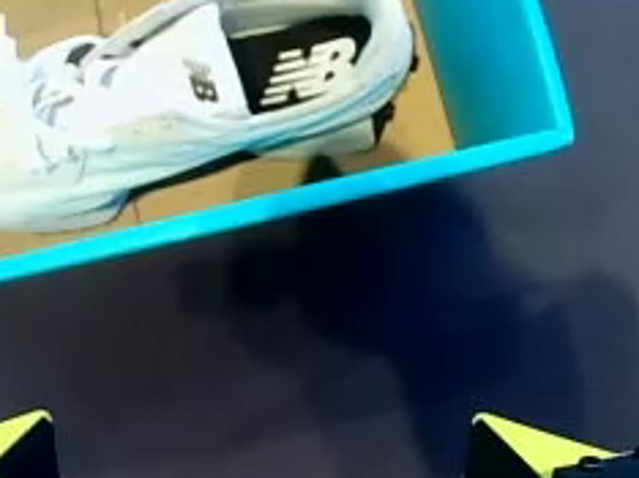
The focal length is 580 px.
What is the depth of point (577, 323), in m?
0.363
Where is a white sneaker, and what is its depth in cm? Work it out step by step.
Pixel: (47, 143)
Edge pixels: (151, 10), (181, 176)
Size in the image = √((181 - 151)² + (176 - 10)²) = 169 px
True size ≈ 8.3 cm
Distance = focal length × true size / size in the image = 580 × 8.3 / 169 = 28.5 cm
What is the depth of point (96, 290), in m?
0.362
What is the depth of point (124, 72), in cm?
26.2
